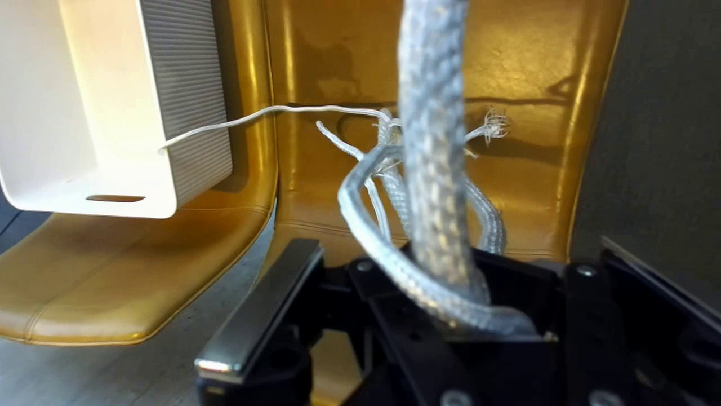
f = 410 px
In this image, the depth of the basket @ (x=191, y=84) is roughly 544 mm.
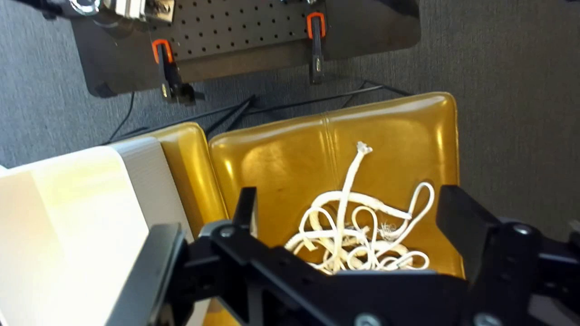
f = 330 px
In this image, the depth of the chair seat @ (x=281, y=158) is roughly 636 mm.
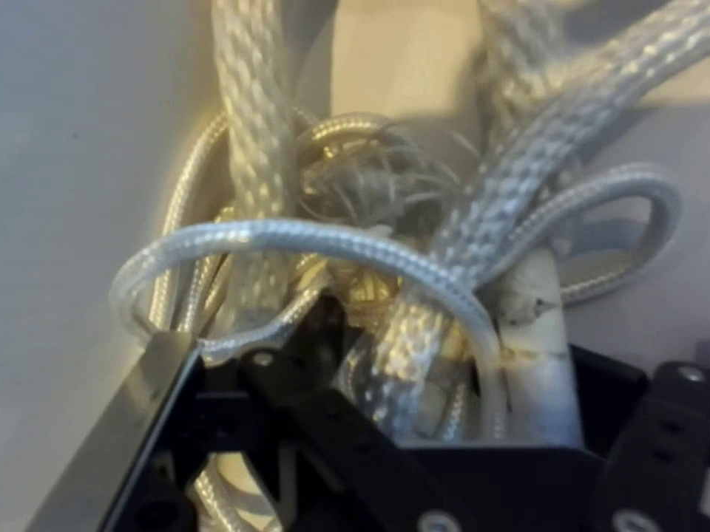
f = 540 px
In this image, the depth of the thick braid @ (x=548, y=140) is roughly 120 mm.
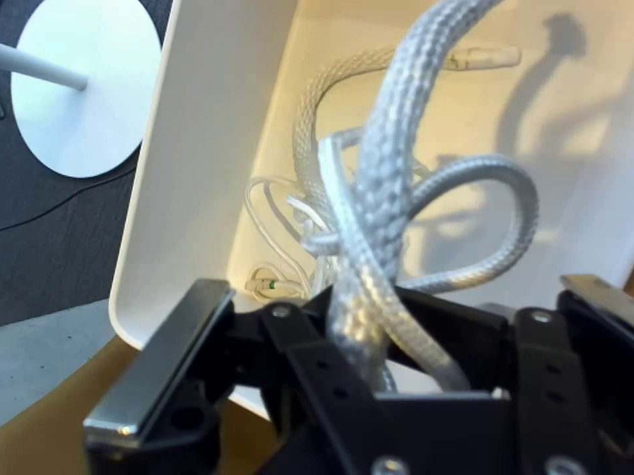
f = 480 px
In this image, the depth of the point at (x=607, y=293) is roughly 134 mm.
